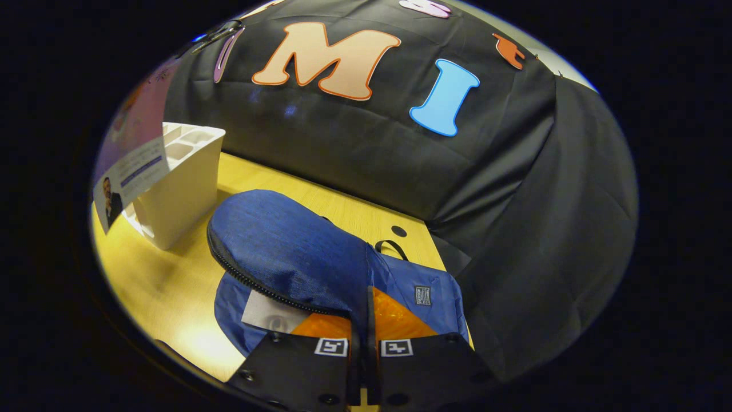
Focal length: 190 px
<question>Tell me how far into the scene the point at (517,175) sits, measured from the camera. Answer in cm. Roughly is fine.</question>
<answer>Roughly 56 cm.</answer>
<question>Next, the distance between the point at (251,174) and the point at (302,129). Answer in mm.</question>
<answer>Roughly 228 mm.</answer>
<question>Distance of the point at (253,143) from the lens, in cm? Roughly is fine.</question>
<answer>Roughly 51 cm.</answer>
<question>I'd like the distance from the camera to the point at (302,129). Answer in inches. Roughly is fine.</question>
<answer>Roughly 19 in.</answer>
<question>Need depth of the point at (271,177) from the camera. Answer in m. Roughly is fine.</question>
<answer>Roughly 0.52 m.</answer>
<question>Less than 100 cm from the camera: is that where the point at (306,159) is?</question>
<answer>Yes.</answer>
